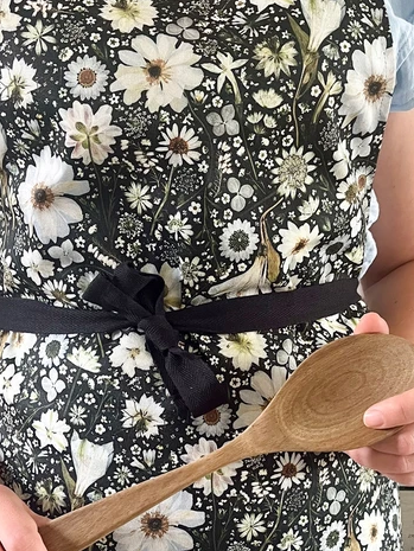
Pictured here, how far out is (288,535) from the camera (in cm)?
58

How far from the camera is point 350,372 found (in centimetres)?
56

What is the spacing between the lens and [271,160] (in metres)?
0.61

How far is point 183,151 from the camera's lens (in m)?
0.59

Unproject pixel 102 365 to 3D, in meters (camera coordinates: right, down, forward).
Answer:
(-0.07, 0.06, 0.59)

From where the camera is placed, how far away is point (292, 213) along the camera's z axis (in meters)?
0.61

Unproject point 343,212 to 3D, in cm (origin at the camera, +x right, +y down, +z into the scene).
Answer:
(10, -4, 63)

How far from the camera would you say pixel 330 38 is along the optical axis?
0.62 metres

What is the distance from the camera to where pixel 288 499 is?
0.59 meters

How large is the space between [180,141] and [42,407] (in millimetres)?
202

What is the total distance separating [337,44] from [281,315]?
0.62ft

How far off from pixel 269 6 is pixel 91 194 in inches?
7.0

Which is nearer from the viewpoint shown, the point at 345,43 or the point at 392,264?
the point at 345,43

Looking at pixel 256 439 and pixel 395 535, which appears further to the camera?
pixel 395 535

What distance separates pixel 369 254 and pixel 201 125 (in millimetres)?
203

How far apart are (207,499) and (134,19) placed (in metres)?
0.32

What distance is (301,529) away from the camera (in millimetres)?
589

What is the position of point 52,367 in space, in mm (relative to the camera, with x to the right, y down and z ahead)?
(-106, 63, 600)

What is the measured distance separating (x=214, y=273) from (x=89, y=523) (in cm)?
19

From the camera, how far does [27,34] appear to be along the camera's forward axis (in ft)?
1.98
